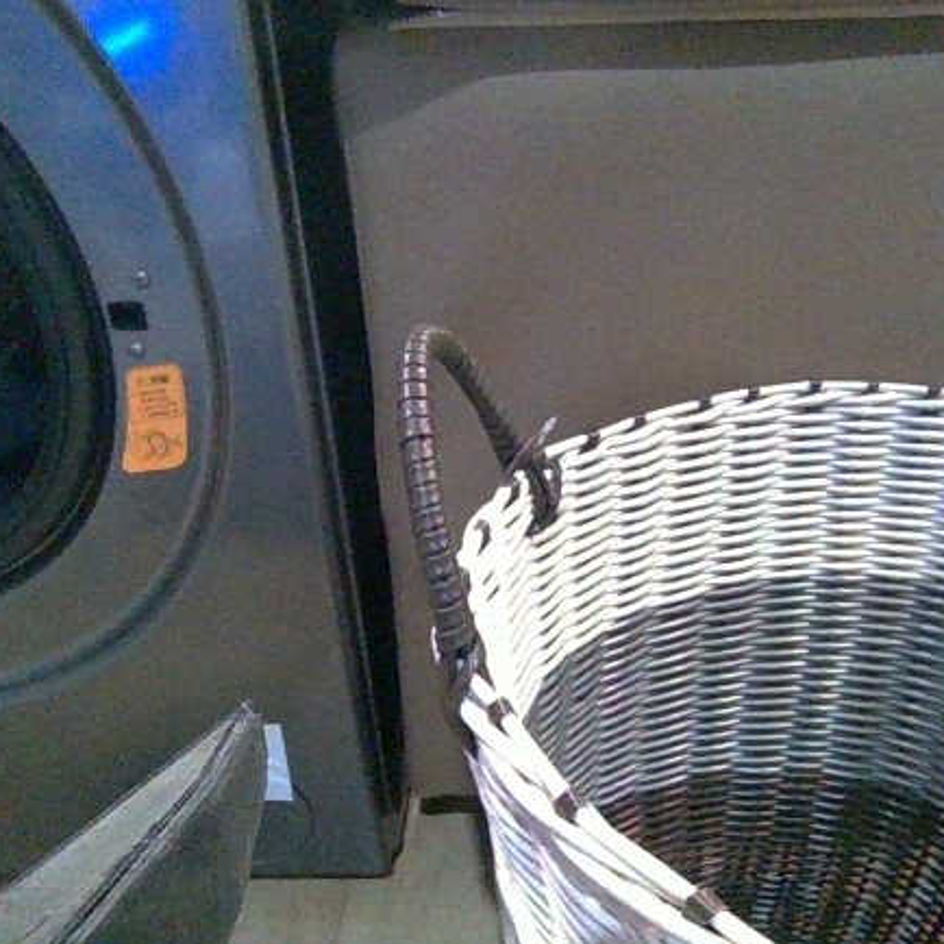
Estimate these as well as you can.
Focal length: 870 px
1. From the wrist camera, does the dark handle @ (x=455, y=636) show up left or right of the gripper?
Should be left.
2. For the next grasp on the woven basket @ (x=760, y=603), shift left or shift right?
Should be right.
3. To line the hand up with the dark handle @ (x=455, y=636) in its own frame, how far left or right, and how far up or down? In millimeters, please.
In gripper coordinates, pointing the fingers straight at the dark handle @ (x=455, y=636) calls for a shift of 29 mm to the left and 75 mm down.
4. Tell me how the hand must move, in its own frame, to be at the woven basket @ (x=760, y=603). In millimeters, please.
It's 103 mm to the right, 173 mm down and 274 mm forward.
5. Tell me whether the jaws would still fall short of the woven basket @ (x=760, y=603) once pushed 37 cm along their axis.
nope
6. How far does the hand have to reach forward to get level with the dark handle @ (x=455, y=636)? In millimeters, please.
About 117 mm.
